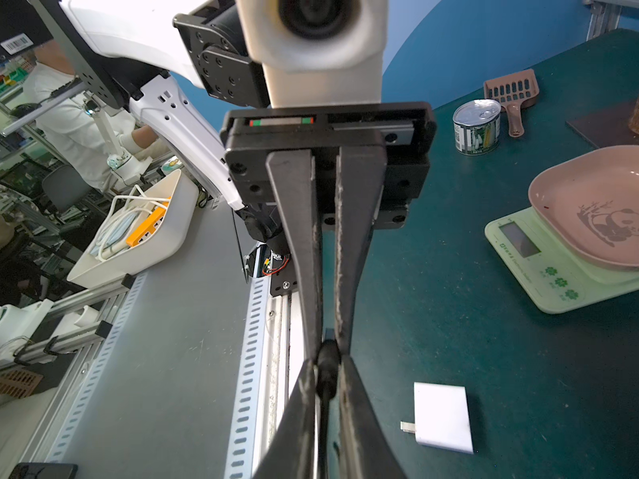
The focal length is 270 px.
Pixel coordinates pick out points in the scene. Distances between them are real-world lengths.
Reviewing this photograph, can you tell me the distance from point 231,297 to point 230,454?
24.6 cm

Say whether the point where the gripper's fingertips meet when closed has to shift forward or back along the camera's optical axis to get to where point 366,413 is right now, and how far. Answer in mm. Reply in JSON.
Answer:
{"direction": "back", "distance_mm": 29}

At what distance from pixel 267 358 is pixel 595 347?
1.314 feet

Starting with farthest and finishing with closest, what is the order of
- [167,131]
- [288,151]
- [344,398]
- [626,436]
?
[167,131]
[626,436]
[288,151]
[344,398]

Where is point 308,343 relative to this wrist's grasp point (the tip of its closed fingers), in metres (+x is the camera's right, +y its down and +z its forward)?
(-0.005, -0.011, 0.003)

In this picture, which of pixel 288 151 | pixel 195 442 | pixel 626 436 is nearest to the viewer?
pixel 288 151

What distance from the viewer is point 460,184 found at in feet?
1.571

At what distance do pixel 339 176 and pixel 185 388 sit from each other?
0.494 metres

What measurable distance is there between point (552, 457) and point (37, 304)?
1148 millimetres

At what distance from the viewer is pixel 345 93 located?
0.375 feet

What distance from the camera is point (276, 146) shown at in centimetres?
11.5

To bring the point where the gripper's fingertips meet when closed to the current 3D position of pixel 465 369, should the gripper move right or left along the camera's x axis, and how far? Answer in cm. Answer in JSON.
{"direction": "right", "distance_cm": 16.7}

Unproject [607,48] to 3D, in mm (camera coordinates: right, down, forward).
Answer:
(597, -367, 532)

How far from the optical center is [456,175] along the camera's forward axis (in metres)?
0.496

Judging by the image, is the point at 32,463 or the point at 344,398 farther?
the point at 32,463

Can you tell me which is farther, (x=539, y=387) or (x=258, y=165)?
(x=539, y=387)

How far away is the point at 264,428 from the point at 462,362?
266 millimetres

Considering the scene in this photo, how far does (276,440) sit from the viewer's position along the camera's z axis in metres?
0.063

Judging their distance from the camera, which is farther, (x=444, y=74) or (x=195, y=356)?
(x=444, y=74)

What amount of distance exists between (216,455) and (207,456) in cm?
1.5

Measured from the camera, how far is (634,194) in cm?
30.9

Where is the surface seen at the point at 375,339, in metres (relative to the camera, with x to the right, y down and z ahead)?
(0.078, 0.127, 0.379)

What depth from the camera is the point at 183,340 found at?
0.531 m

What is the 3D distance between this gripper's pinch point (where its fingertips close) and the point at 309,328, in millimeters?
17

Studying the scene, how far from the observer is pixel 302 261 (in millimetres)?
106

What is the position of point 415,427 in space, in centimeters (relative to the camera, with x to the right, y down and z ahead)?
(10.0, 18.0, 28.6)

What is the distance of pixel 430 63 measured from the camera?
62.2 centimetres
